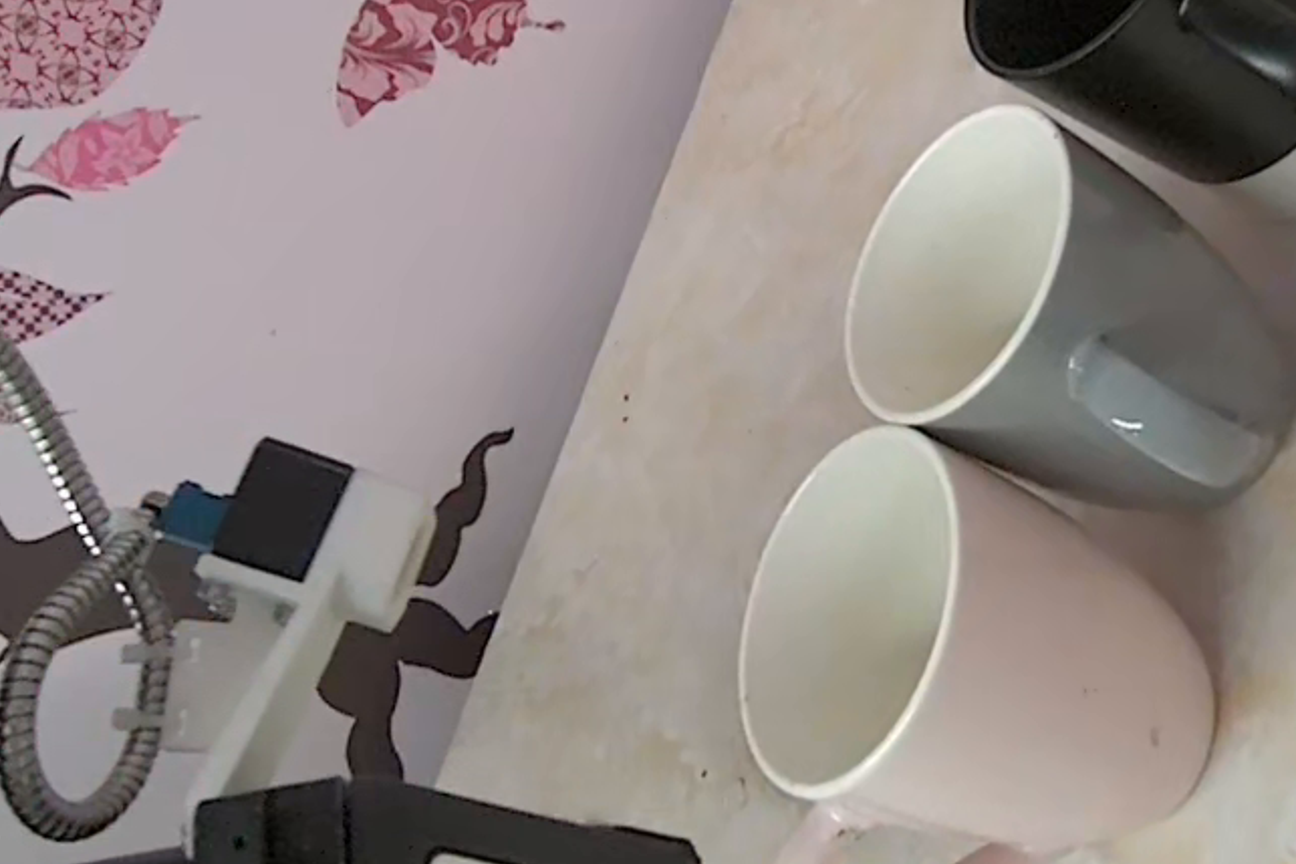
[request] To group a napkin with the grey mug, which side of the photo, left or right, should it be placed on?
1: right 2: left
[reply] 1: right
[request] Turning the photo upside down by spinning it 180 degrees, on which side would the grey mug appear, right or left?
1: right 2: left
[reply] 2: left
